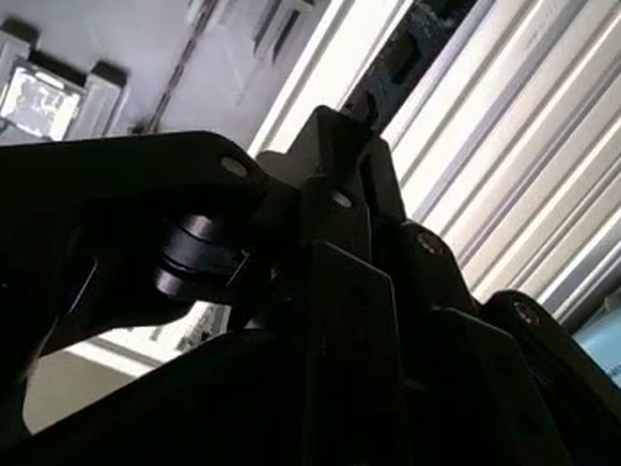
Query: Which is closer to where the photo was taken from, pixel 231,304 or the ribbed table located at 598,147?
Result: pixel 231,304
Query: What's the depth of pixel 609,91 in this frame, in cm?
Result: 36.4
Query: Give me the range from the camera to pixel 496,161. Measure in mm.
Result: 387
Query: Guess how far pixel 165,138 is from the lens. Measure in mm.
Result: 107
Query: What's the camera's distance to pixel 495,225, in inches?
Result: 16.2
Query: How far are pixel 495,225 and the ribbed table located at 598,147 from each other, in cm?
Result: 7.2
